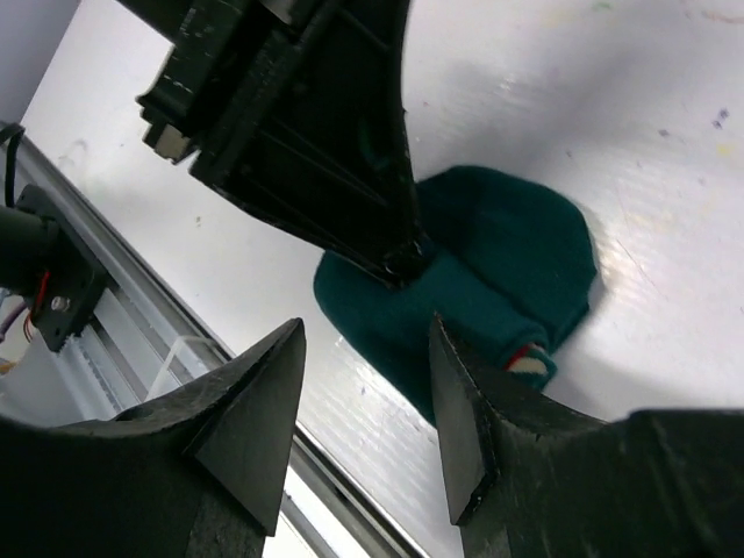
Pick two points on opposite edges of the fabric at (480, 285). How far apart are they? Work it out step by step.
True size ≈ 9.0 cm
Edge pixels: (374, 365), (579, 212)
Size in pixels = √((579 - 374)² + (365 - 212)²) = 256 px
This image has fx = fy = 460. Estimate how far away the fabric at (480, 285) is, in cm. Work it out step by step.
Depth = focal length · true size / size in pixels = 460 · 9.0 / 256 = 16.2 cm
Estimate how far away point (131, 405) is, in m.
0.272
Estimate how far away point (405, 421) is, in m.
0.181
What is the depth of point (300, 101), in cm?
13.0
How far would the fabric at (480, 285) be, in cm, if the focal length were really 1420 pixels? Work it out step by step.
Depth = focal length · true size / size in pixels = 1420 · 9.0 / 256 = 49.9 cm
